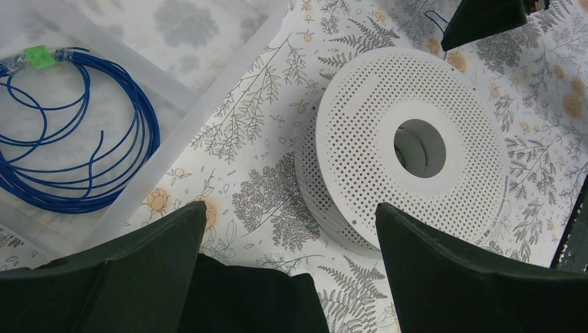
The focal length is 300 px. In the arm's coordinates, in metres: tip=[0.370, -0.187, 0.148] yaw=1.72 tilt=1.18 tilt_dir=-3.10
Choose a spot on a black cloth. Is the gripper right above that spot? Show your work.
Black cloth: at (247, 300)
Going straight down, the gripper lands at: (255, 230)
Gap right in the image ~ -0.008 m
Gap up in the image ~ -0.055 m
Image right, in the arm's axes = (cos(yaw), sin(yaw)) = (cos(1.72), sin(1.72)) = (-0.149, 0.989)
Image up, in the arm's axes = (-sin(yaw), cos(yaw)) = (-0.989, -0.149)
Move = gap right * image right + gap up * image up = -0.008 * (-0.149, 0.989) + (-0.055) * (-0.989, -0.149) = (0.056, 0.000) m
New position = tip + move = (0.370, -0.187) + (0.056, 0.000) = (0.426, -0.187) m
Distance to move = sqrt(0.056**2 + 0.000**2) = 0.056 m
Lined up (within 0.02 m)? 0.056 >= 0.02, so no
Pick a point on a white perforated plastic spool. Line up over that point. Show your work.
White perforated plastic spool: at (396, 86)
Going straight down, the gripper lands at: (255, 230)
Gap right in the image ~ 0.115 m
Gap up in the image ~ 0.127 m
Image right, in the arm's axes = (cos(yaw), sin(yaw)) = (cos(1.72), sin(1.72)) = (-0.149, 0.989)
Image up, in the arm's axes = (-sin(yaw), cos(yaw)) = (-0.989, -0.149)
Move = gap right * image right + gap up * image up = 0.115 * (-0.149, 0.989) + 0.127 * (-0.989, -0.149) = (-0.143, 0.095) m
New position = tip + move = (0.370, -0.187) + (-0.143, 0.095) = (0.227, -0.092) m
Distance to move = sqrt((-0.143)**2 + 0.095**2) = 0.172 m
Lined up to begin with (within 0.02 m)? 0.172 >= 0.02, so no
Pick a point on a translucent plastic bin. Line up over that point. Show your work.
Translucent plastic bin: at (55, 23)
Going straight down, the gripper lands at: (255, 230)
Gap right in the image ~ -0.191 m
Gap up in the image ~ 0.177 m
Image right, in the arm's axes = (cos(yaw), sin(yaw)) = (cos(1.72), sin(1.72)) = (-0.149, 0.989)
Image up, in the arm's axes = (-sin(yaw), cos(yaw)) = (-0.989, -0.149)
Move = gap right * image right + gap up * image up = -0.191 * (-0.149, 0.989) + 0.177 * (-0.989, -0.149) = (-0.147, -0.215) m
New position = tip + move = (0.370, -0.187) + (-0.147, -0.215) = (0.223, -0.402) m
Distance to move = sqrt((-0.147)**2 + (-0.215)**2) = 0.260 m
Lined up to begin with (within 0.02 m)? 0.260 >= 0.02, so no
